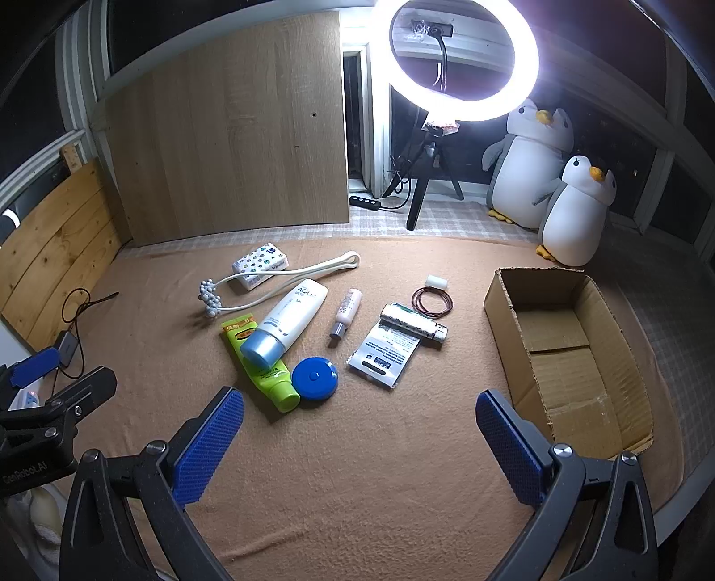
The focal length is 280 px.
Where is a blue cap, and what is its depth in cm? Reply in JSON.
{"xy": [313, 380], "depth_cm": 28.2}
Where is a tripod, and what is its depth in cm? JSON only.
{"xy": [430, 146], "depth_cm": 41.6}
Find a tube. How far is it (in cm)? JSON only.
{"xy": [291, 315], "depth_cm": 32.0}
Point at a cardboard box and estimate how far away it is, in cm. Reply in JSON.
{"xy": [574, 380], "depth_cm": 26.1}
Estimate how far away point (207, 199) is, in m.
0.465
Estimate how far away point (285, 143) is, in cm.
40.4
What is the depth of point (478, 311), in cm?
34.7
